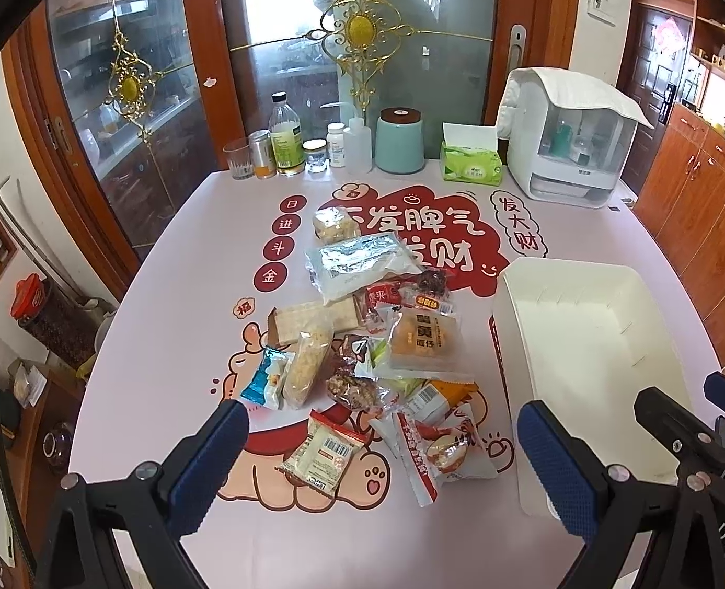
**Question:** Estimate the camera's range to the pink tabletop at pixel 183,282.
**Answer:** 50.2 cm

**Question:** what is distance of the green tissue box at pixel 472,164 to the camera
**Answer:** 62.0 cm

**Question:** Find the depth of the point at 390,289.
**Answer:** 42.5 cm

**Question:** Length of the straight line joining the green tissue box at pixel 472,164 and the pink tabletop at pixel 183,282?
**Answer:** 61.3 cm

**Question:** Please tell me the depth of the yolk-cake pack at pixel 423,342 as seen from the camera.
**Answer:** 33.8 cm

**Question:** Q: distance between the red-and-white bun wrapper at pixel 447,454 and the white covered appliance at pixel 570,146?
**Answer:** 62.5 cm

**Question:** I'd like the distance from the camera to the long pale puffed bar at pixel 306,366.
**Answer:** 32.9 cm

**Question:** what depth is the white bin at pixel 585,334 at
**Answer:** 38.9 cm

